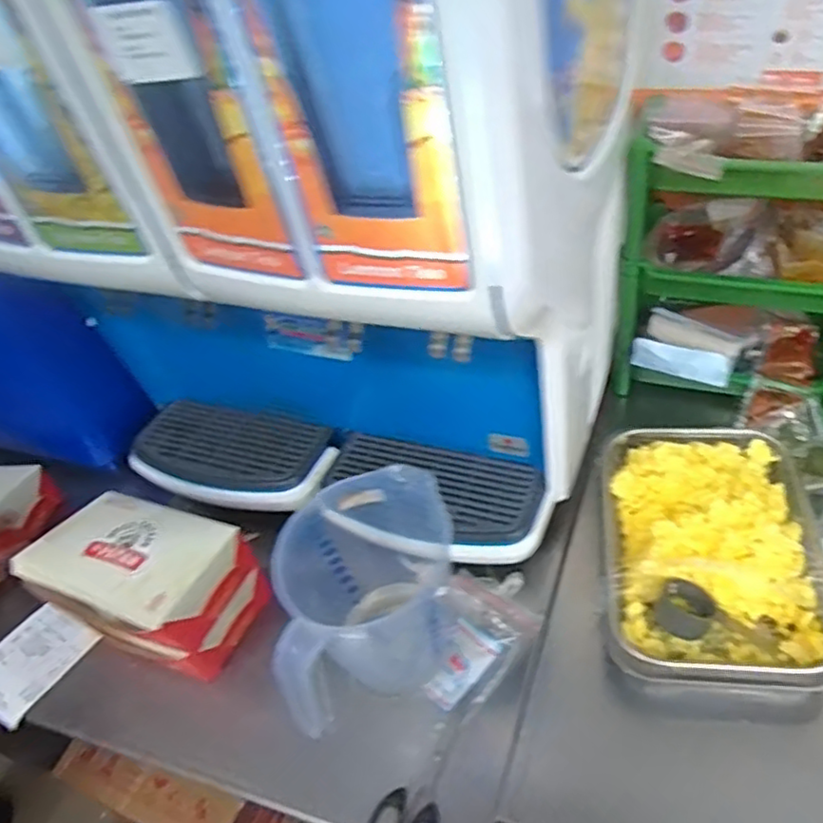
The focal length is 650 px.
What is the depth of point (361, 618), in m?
0.54
